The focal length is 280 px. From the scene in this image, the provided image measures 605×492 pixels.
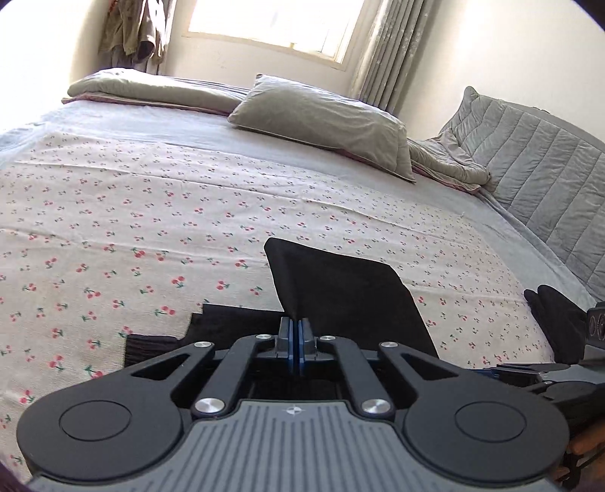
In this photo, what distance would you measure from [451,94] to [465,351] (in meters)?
2.145

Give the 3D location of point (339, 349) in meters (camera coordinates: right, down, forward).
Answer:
(0.016, 0.031, 0.094)

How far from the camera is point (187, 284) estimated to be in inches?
10.66

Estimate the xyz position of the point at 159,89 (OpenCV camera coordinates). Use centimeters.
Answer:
(-52.7, -66.5, 87.0)

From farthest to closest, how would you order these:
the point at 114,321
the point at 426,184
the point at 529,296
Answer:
the point at 426,184
the point at 529,296
the point at 114,321

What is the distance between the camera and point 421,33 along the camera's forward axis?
1.767 m

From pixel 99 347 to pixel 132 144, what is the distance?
1.638 ft

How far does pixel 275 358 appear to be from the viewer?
97 mm

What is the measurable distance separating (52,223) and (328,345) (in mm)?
371

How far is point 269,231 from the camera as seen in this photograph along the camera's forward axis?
1.287ft

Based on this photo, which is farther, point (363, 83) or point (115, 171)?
point (363, 83)

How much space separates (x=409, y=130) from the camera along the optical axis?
2141 mm

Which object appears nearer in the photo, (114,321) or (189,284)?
(114,321)

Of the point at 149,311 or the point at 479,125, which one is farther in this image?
the point at 479,125

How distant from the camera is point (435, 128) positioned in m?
1.806

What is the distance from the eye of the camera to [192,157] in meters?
0.530

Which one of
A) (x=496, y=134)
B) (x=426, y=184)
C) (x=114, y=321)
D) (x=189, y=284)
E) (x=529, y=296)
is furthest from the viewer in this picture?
(x=496, y=134)

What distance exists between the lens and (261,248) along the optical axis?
355 millimetres

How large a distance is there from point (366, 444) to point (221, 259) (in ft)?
0.946

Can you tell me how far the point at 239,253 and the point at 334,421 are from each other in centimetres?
29.3

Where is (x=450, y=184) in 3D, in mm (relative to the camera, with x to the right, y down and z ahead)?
(737, -356, 1152)

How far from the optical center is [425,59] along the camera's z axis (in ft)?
6.201

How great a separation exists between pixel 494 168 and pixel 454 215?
774mm
